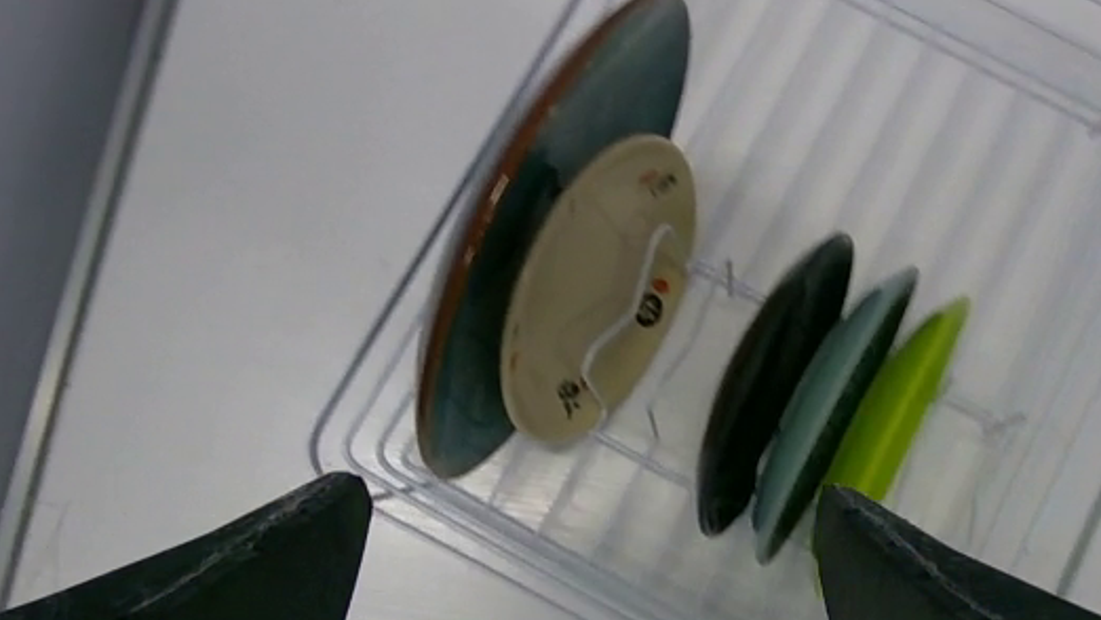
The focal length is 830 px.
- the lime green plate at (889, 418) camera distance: 310 mm
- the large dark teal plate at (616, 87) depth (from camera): 308 mm
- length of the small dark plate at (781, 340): 131 mm
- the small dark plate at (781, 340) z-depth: 322 mm
